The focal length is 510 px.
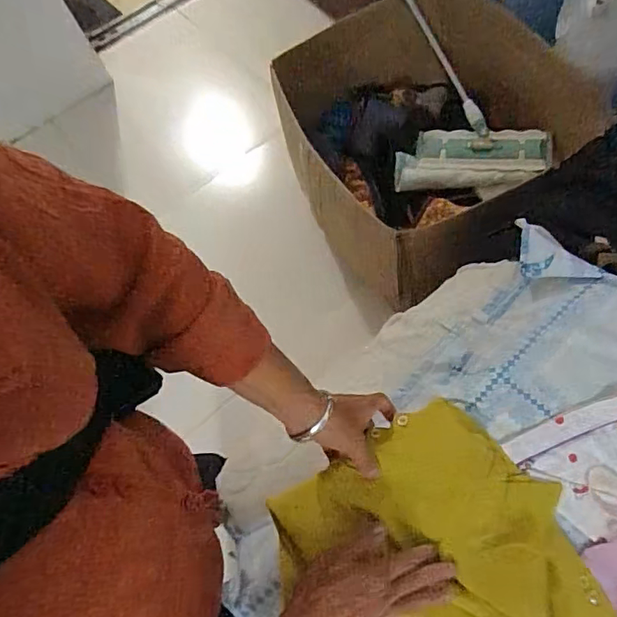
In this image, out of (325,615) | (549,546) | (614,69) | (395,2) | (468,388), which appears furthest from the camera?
(395,2)

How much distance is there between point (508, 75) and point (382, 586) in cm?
130.1

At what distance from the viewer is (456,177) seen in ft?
4.12

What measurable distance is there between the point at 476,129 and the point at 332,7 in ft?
3.45

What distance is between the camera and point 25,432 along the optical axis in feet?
0.78

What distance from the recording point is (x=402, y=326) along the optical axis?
738mm

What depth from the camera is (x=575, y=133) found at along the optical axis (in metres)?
1.24

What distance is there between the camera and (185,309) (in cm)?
39.5

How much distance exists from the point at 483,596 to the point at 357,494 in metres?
0.16

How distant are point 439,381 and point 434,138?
0.88m

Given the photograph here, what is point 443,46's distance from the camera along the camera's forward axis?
52.56 inches

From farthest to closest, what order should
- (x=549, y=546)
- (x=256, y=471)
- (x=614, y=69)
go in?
(x=614, y=69), (x=256, y=471), (x=549, y=546)

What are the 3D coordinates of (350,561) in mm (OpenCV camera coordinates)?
(41, 229, 442)

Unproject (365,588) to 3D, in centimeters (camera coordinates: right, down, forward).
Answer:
(5.3, 24.4, 42.2)

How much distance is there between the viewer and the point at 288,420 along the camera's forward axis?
1.529ft

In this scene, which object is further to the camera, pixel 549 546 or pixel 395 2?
pixel 395 2

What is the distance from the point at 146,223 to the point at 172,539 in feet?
0.73

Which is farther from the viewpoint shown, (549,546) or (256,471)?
(256,471)

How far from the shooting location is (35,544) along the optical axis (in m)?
0.24

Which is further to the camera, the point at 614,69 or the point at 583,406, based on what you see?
the point at 614,69

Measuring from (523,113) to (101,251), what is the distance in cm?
128.7

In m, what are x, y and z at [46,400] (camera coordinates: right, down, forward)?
(-0.118, 0.044, 0.255)

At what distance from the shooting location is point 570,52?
1.17 m
